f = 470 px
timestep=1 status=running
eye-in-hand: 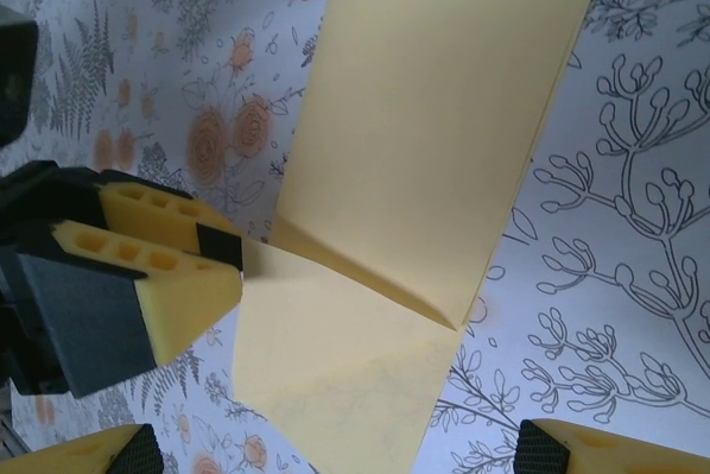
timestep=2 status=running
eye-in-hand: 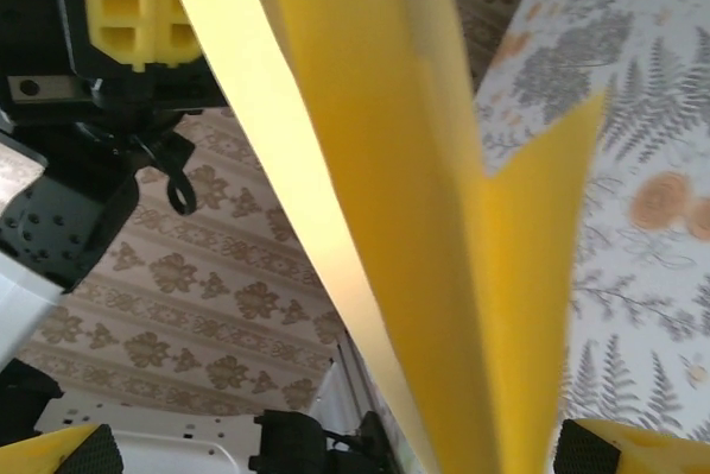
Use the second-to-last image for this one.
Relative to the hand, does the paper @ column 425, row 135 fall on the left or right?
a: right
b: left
a

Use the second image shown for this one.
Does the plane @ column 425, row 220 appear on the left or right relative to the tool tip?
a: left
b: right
b

